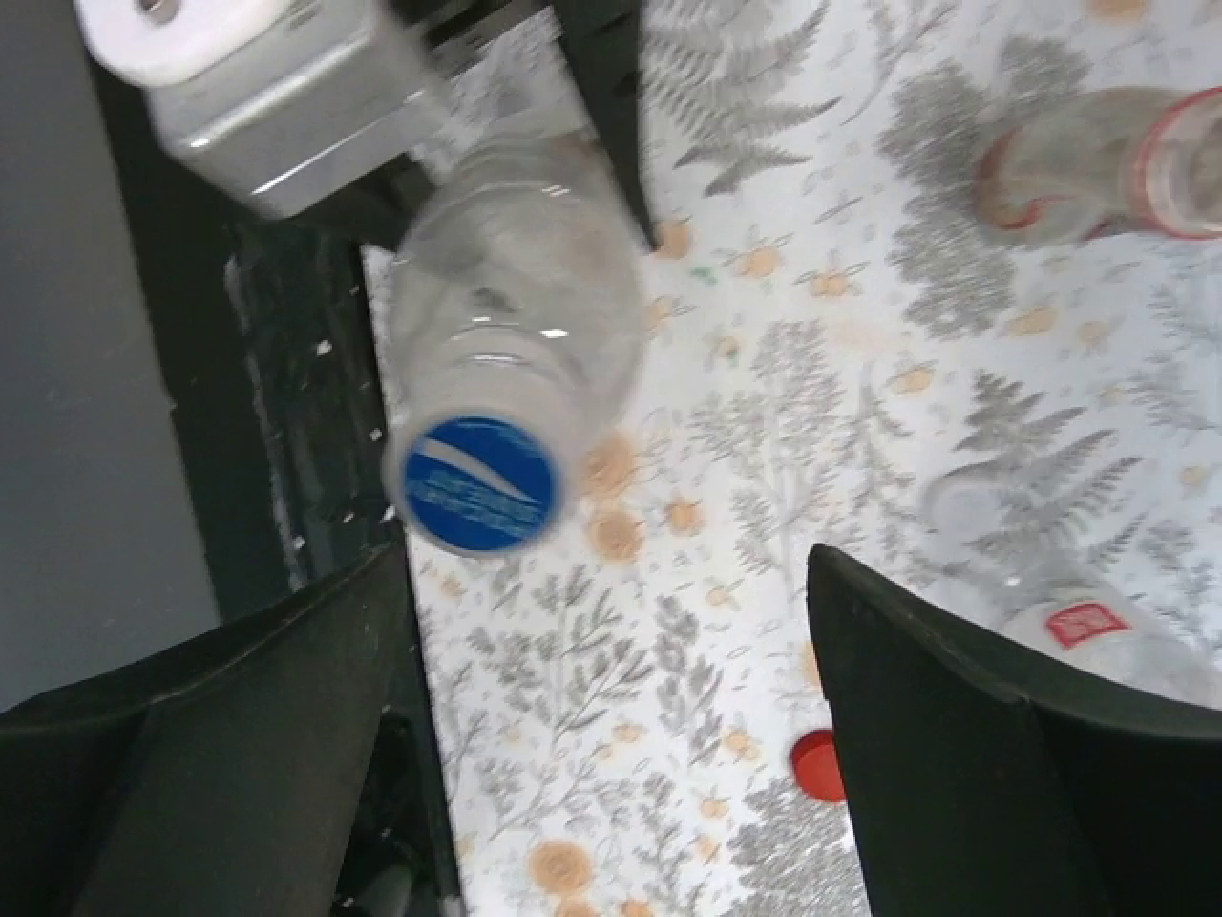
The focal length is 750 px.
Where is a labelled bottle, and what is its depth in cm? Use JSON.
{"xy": [516, 329], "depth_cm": 13.4}
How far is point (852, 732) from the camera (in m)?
0.121
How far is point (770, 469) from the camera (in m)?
0.382
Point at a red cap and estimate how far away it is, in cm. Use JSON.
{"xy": [816, 768], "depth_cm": 40.9}
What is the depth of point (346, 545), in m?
0.423
